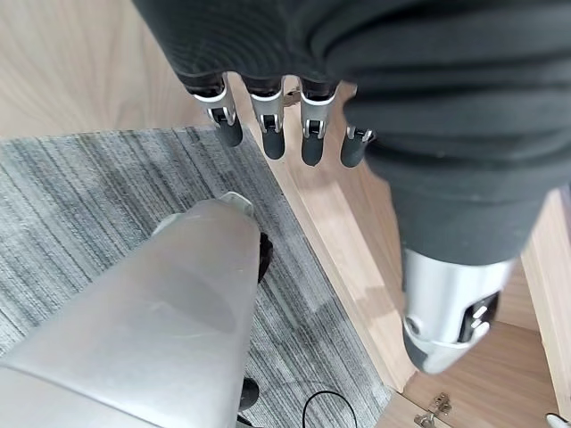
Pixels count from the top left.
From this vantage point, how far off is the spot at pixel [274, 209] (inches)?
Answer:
around 25.5 in
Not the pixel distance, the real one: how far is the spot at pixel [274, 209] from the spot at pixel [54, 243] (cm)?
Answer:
around 40.6 cm
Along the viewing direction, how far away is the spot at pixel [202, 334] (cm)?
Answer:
around 15.7 cm
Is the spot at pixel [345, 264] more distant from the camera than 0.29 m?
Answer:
yes
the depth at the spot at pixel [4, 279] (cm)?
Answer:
around 43.8 cm
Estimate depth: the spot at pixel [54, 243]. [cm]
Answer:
around 46.6 cm
